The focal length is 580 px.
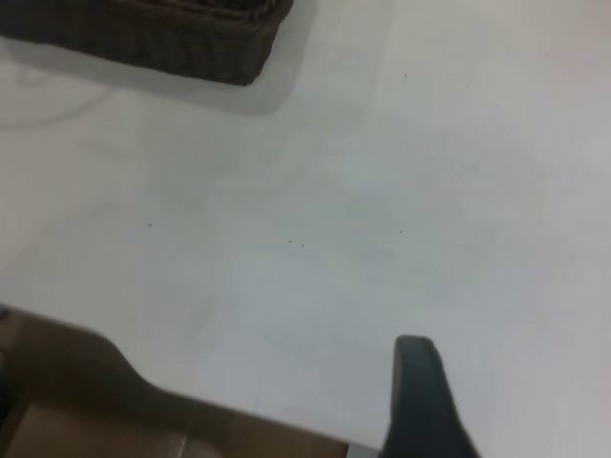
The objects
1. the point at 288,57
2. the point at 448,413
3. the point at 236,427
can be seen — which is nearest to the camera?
the point at 448,413

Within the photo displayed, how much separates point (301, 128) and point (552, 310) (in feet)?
0.799

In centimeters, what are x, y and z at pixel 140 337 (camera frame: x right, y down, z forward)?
(-11.2, 7.3, 40.9)

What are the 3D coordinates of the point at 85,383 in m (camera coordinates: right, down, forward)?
(-0.148, 0.103, 0.403)

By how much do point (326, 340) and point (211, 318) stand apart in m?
0.084

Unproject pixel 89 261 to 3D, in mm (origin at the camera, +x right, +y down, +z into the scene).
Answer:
(-155, 21, 429)

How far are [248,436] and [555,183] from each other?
31.7 cm

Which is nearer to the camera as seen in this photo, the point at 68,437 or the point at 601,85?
the point at 68,437

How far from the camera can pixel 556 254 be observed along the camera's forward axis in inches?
18.07

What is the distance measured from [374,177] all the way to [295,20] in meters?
0.172

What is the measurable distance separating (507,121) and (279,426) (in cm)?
31.9

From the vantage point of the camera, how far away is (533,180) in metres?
0.484

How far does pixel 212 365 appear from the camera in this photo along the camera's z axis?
1.331 feet

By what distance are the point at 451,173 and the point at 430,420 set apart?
0.411 metres

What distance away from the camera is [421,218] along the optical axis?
46.2 cm

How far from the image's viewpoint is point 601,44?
547 millimetres

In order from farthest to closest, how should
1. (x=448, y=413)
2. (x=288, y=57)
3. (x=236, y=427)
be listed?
(x=288, y=57)
(x=236, y=427)
(x=448, y=413)

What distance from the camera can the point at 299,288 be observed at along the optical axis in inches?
17.01

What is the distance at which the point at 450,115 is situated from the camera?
50.3 centimetres

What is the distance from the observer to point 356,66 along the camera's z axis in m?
0.517

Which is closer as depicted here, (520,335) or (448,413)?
(448,413)

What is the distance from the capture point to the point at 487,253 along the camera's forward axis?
0.455 metres
